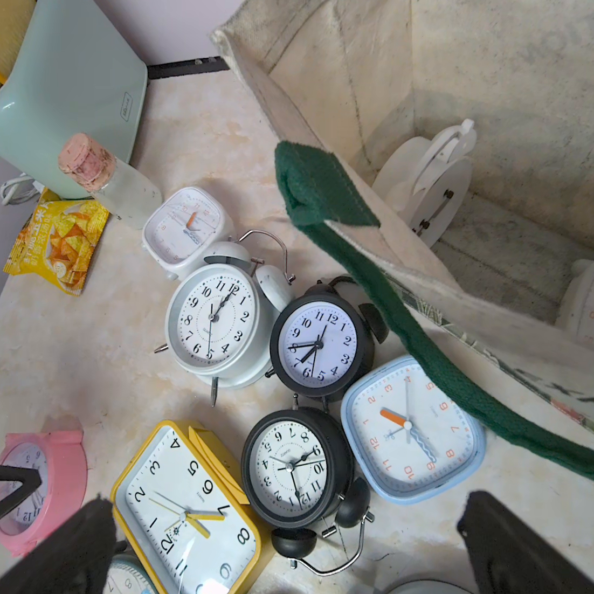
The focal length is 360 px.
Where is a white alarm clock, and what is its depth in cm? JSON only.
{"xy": [189, 223], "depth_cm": 41.8}
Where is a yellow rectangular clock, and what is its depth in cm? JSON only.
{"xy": [189, 522], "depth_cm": 31.9}
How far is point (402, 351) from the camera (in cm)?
32.3
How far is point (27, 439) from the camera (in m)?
0.407
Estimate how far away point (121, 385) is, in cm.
43.1
